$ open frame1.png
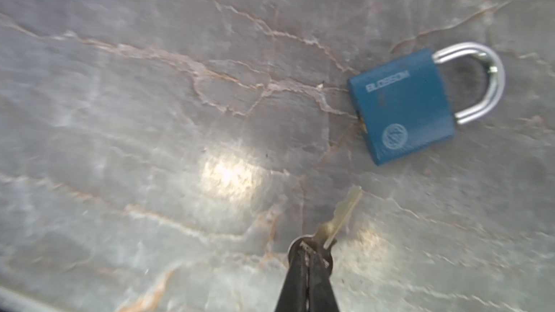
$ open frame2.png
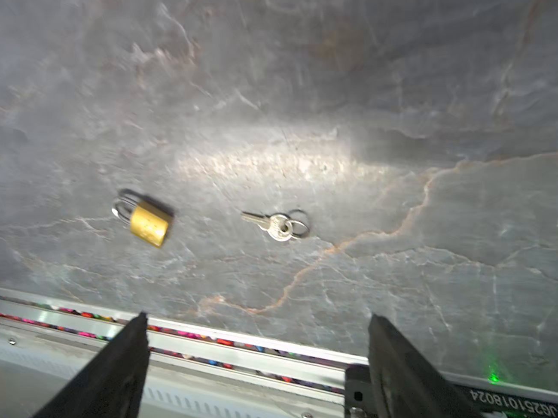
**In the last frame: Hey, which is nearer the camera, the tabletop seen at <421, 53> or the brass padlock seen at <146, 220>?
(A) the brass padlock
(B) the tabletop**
B

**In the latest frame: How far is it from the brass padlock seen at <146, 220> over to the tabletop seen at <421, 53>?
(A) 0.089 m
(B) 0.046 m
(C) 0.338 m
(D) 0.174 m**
D

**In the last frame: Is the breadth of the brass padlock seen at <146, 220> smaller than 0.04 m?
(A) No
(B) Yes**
B

